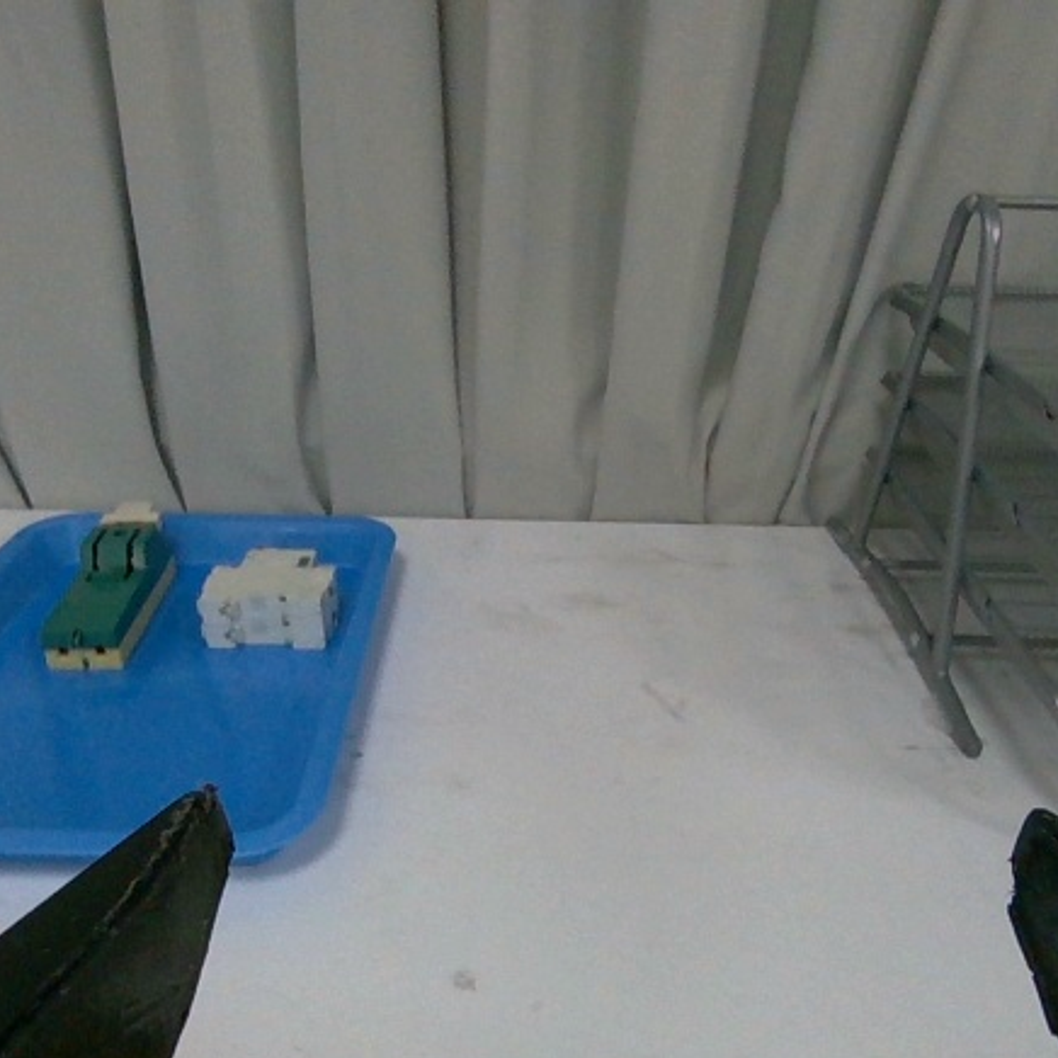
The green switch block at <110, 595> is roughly 5cm across.
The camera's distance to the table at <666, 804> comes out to 48cm.
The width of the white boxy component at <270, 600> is 8cm.
